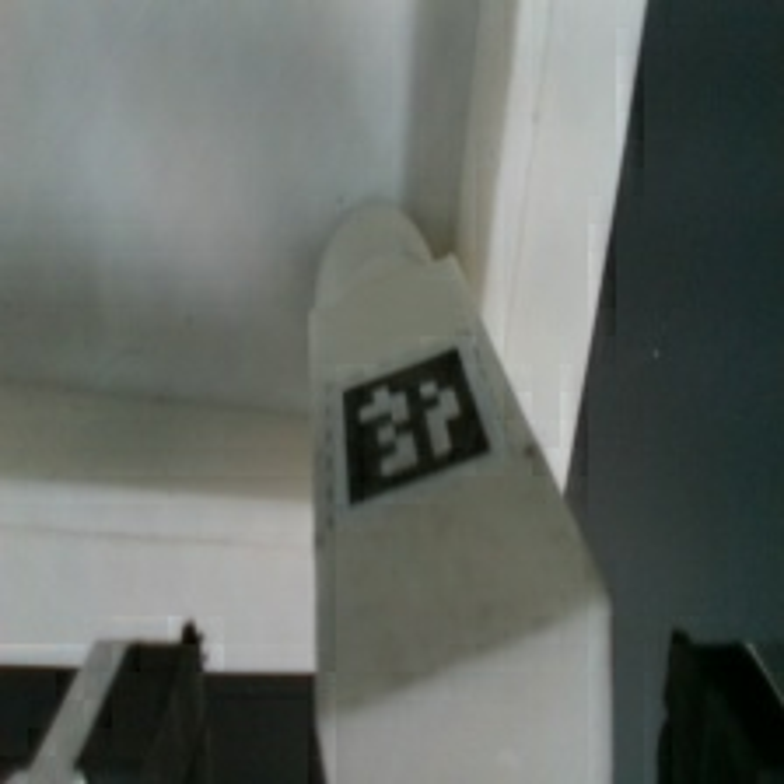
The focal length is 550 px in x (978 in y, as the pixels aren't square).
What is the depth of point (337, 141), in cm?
13.7
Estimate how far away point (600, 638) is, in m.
0.061
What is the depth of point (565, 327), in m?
0.127
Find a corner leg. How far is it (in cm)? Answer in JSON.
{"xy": [439, 526], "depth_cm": 7.1}
